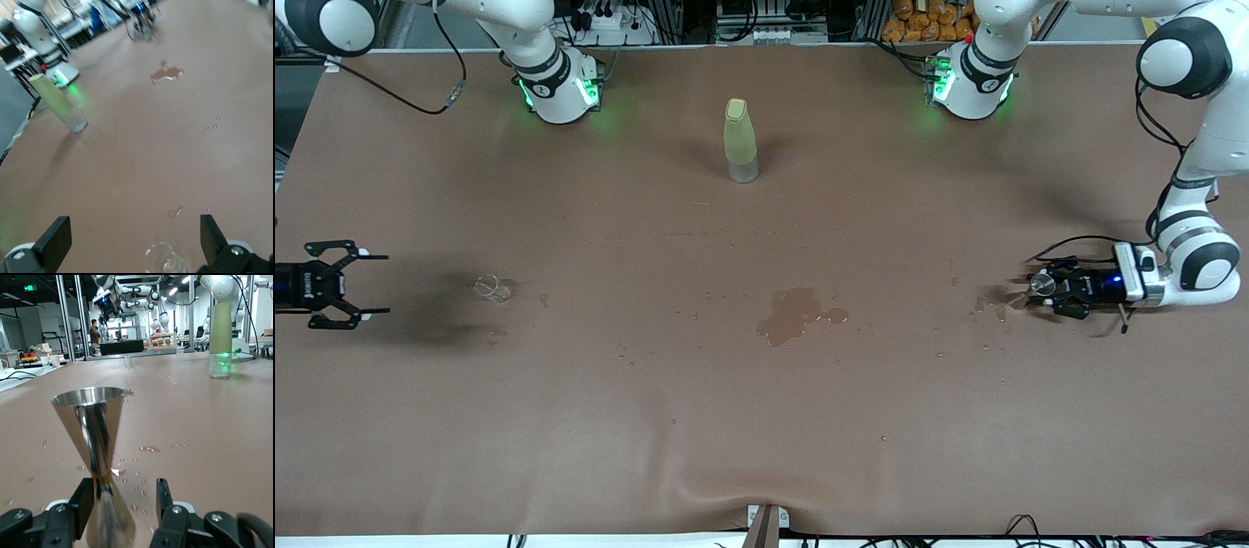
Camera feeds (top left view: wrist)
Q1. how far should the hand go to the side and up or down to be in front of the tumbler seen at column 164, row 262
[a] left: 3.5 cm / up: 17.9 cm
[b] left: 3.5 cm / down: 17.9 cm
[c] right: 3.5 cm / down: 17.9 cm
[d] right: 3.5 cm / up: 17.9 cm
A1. c

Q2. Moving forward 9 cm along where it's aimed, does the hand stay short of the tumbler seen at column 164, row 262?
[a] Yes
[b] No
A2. a

